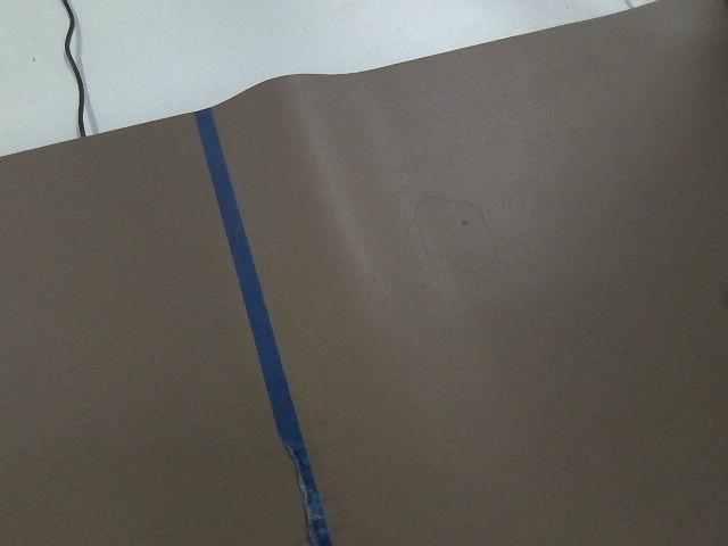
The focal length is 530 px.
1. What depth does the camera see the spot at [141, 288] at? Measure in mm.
273 mm.
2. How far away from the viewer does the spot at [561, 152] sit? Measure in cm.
31.4 cm.
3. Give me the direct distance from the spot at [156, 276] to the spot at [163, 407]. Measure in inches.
2.7 in.
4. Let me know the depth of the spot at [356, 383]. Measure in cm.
25.8 cm.
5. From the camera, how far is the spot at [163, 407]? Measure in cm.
25.1 cm.
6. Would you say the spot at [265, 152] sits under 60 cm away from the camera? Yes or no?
Yes.
